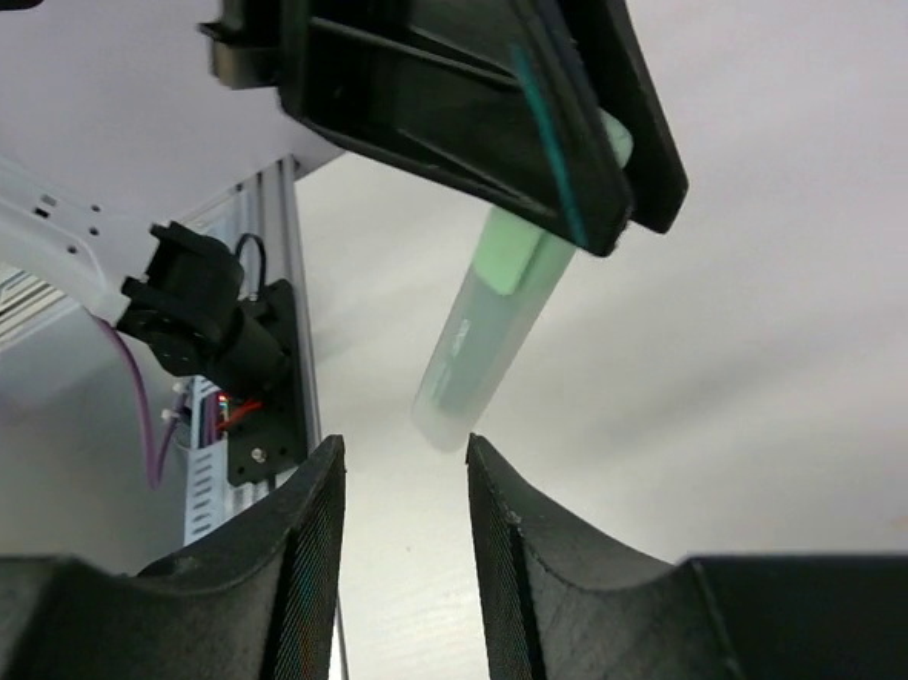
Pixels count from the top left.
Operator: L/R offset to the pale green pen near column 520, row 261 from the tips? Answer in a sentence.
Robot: Laterally, the pale green pen near column 520, row 261 lies away from the gripper tips by 2.7 cm right.
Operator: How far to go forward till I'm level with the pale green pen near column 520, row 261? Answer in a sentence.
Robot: Projected onto the approach axis, the distance from the fingertips to the pale green pen near column 520, row 261 comes to 2.7 cm.
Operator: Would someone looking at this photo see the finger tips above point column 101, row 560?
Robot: Yes.
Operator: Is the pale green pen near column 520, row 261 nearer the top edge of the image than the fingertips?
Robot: Yes.
